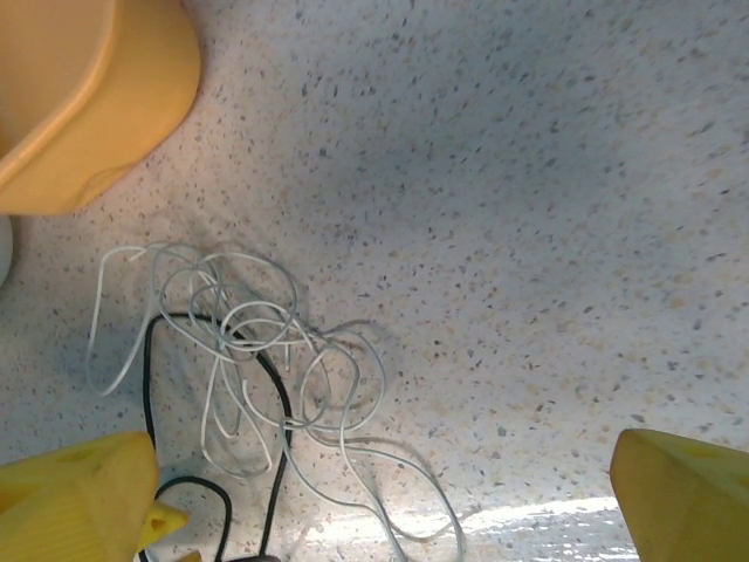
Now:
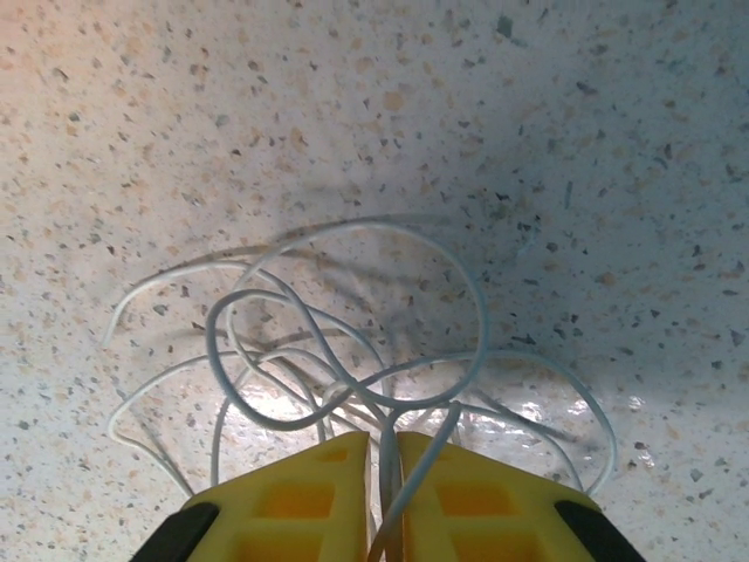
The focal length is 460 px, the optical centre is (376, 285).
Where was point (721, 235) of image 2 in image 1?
[437, 220]
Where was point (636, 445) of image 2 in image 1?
[434, 342]
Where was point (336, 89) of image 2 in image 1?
[259, 194]
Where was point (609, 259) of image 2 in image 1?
[392, 243]
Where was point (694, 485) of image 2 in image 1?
[471, 359]
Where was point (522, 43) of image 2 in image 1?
[331, 157]
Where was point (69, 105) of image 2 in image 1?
[145, 228]
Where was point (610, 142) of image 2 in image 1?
[377, 189]
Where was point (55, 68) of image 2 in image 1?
[139, 213]
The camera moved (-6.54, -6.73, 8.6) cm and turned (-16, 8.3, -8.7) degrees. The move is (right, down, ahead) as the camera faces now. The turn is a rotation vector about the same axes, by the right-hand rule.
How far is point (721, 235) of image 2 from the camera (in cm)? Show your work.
Match in image 1: (437, 220)
Lens distortion: small
Corrected for the turn = (437, 220) rotated by (16, -8.3, 8.7) degrees = (392, 87)
Parallax in x = 392 - 721 = -329 px
Pixels from centre = 392 - 376 = 16 px
Depth = (focal length * move right - pixels from centre * move ahead) / parallax = (460 * (-6.54) - 16 * 8.6) / (-329) = (-3008.4 - 137.6) / (-329) = -3146 / (-329) = 9.6 cm
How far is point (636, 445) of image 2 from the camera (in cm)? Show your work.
Match in image 1: (434, 342)
Lens distortion: small
Corrected for the turn = (434, 342) rotated by (16, -8.3, 8.7) degrees = (368, 216)
Parallax in x = 368 - 636 = -268 px
Pixels from centre = 368 - 376 = -8 px
Depth = (focal length * move right - pixels from centre * move ahead) / parallax = (460 * (-6.54) - (-8) * 8.6) / (-268) = (-3008.4 - (-68.8)) / (-268) = -2939.6 / (-268) = 11.0 cm
